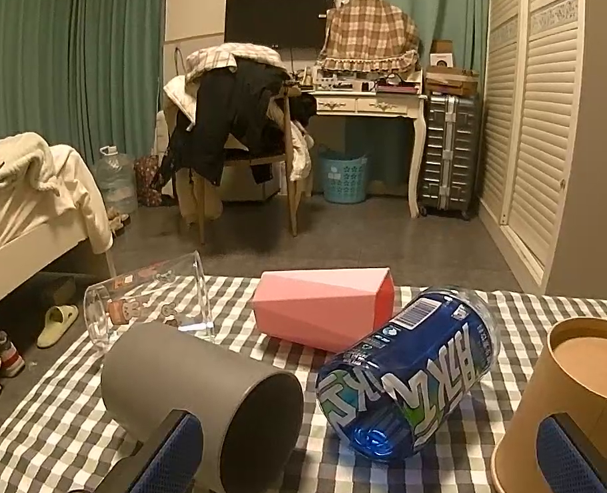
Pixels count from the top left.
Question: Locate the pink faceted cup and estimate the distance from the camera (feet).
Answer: (323,305), 1 foot

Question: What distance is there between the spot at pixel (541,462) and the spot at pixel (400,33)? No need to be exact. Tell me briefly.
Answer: Roughly 9 feet in a straight line.

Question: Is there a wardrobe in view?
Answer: Yes

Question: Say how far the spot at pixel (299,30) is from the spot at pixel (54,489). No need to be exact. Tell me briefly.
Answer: They're about 9 feet apart.

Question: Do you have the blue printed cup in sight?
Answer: Yes

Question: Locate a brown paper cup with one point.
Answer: (591,415)

